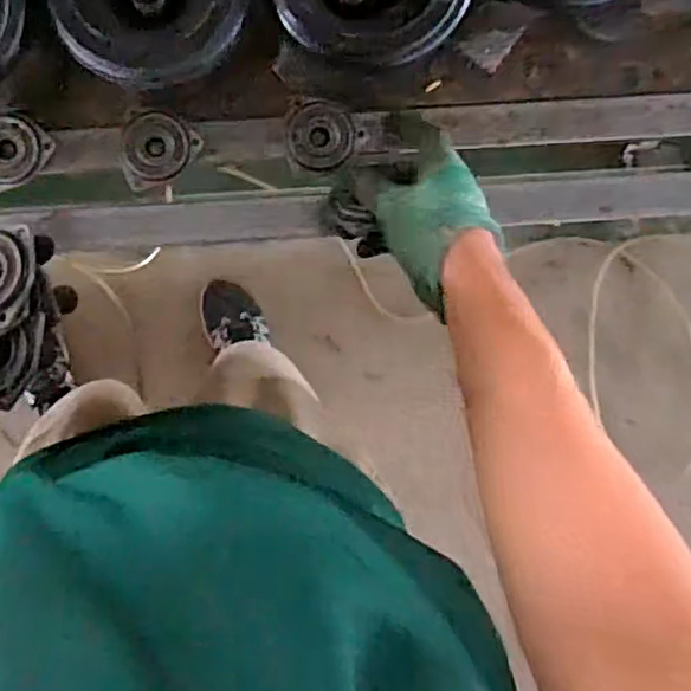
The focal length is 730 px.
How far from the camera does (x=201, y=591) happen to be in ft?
1.080

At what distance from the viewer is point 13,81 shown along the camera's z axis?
513 millimetres

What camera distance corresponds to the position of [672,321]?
1480 mm

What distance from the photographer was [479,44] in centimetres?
58.2

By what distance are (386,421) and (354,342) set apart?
0.155m

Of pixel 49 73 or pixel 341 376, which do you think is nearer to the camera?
pixel 49 73

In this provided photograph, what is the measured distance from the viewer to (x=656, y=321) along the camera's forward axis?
1480mm

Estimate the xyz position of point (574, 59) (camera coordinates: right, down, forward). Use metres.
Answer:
(0.186, -0.243, 0.608)

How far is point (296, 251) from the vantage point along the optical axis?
1373mm

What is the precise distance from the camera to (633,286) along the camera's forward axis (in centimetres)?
145.4

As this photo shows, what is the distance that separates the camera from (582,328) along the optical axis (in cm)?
150.3

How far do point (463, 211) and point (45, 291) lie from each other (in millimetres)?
288

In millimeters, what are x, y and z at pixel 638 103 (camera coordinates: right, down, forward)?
(238, -209, 628)

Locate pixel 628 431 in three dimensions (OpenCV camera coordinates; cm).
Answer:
(51.8, 13.2, 156.8)

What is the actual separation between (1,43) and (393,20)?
0.773 ft

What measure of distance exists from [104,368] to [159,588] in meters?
1.106

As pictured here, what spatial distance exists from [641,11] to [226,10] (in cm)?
37.1

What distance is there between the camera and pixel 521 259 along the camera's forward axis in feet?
4.796

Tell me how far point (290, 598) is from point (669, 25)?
536mm
